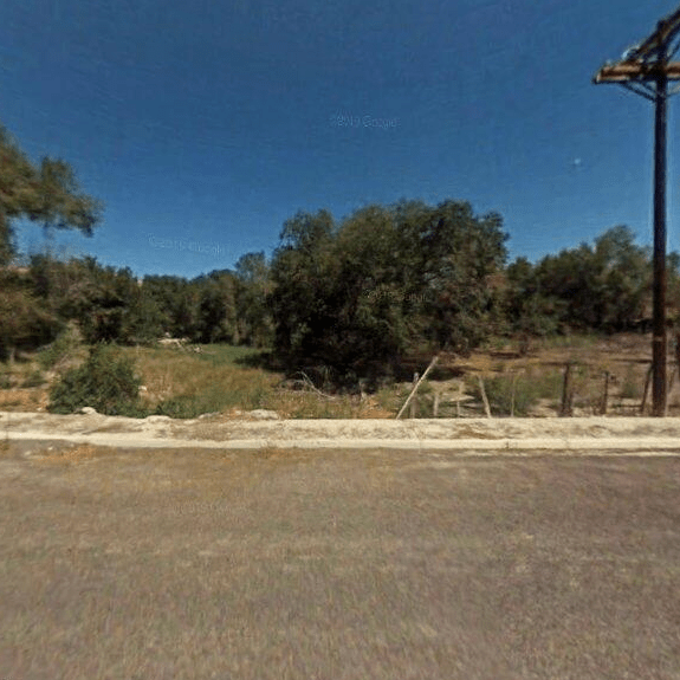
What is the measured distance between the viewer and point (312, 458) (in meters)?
4.96

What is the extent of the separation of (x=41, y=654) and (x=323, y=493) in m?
2.49

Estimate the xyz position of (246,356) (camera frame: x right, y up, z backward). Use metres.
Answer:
(-8.40, -1.42, -31.05)

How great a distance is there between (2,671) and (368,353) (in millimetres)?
17109

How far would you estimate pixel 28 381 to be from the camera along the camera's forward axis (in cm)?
1366

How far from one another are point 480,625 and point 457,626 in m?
0.16

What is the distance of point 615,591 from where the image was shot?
2621 mm

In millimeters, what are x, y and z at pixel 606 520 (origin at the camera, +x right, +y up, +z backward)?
(2512, -1707, -3524)

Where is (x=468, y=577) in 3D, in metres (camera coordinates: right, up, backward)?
(0.94, -1.75, -2.72)

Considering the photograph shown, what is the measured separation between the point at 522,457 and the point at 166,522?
15.0 ft

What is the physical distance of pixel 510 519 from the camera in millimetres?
3517

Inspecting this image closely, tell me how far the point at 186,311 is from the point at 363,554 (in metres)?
56.2

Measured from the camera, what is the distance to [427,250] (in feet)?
60.4

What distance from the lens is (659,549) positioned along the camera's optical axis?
10.2ft

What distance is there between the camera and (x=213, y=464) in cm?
470

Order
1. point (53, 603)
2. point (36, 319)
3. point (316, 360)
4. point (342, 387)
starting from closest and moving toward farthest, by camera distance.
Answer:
point (53, 603) < point (36, 319) < point (342, 387) < point (316, 360)

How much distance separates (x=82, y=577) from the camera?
2547 mm

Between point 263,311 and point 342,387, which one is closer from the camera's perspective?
point 342,387

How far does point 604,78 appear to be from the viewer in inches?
290

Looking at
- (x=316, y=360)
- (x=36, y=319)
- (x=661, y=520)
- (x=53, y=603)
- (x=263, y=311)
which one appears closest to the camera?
(x=53, y=603)

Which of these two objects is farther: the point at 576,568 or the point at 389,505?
the point at 389,505

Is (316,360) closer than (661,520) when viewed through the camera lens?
No

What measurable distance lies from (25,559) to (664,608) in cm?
457
